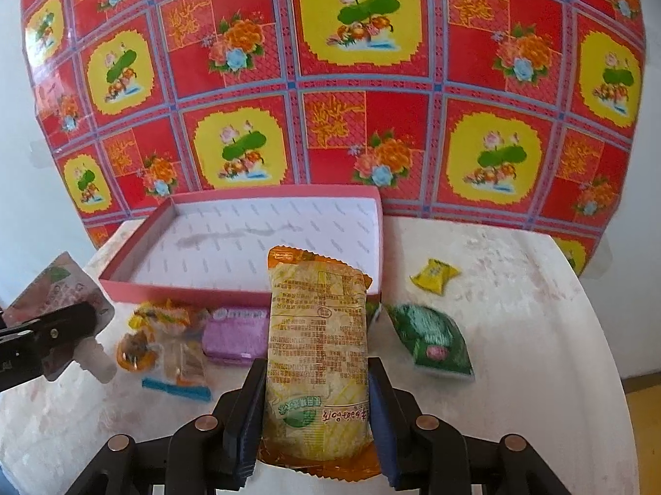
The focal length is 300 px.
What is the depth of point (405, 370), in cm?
19.5
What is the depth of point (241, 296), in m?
0.222
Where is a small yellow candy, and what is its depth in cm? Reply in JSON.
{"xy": [439, 272], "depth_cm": 23.9}
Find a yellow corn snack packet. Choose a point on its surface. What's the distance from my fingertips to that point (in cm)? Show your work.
Where the fingertips would meet: at (321, 371), depth ≈ 12.9 cm
Yellow corn snack packet: at (317, 416), depth ≈ 9.2 cm
Ahead = object depth − fingertip depth = 9.2 − 12.9 = -3.7 cm
Right of the fingertips ≈ -0.2 cm
Down from the fingertips ≈ 0.5 cm
Straight-line distance = √(ahead² + right² + down²) = √((-3.7)² + (-0.2)² + 0.5²) = 3.7 cm
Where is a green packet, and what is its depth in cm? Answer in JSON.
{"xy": [433, 339], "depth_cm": 17.0}
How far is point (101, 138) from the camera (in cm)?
29.8
